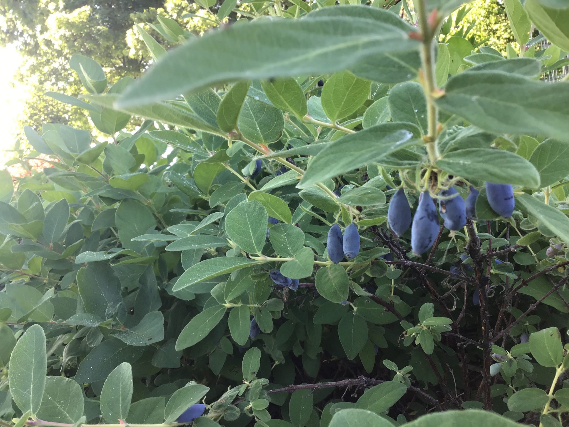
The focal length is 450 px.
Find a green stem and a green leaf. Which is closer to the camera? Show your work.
Green stem: pixel (288, 165), depth ≈ 19.1 cm
Green leaf: pixel (271, 52), depth ≈ 8.9 cm
Depths: 8.9 < 19.1
Closer to the camera: green leaf
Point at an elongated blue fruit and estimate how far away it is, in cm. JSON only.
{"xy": [424, 225], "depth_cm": 15.4}
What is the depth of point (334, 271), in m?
0.225
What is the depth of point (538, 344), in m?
0.220
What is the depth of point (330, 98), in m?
0.185
